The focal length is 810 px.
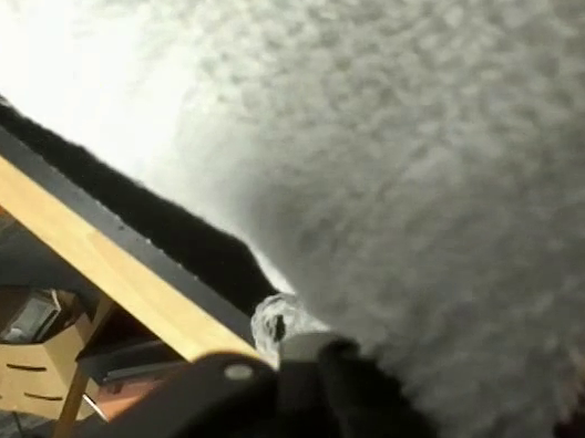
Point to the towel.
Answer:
(419, 60)

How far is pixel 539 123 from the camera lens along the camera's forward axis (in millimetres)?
106

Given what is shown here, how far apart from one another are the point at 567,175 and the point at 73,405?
66.08 inches

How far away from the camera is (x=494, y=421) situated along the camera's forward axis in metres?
0.10

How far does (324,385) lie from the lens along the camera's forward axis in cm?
11.7

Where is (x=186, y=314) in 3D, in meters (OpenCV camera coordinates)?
(-0.060, 0.054, 0.458)

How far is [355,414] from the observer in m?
0.10

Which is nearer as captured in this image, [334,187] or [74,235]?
[334,187]

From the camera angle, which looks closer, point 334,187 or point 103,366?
point 334,187

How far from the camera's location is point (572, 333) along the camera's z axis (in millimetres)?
106

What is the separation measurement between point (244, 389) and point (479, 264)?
0.123 ft

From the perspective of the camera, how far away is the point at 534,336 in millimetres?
105

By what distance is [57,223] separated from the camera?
44.5 cm

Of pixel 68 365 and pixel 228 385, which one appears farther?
pixel 68 365

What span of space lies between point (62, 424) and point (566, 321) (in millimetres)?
1660

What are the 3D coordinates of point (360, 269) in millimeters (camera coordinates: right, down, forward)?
(9, 7, 116)

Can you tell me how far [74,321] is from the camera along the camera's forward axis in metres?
1.89

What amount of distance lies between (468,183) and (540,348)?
0.91 inches
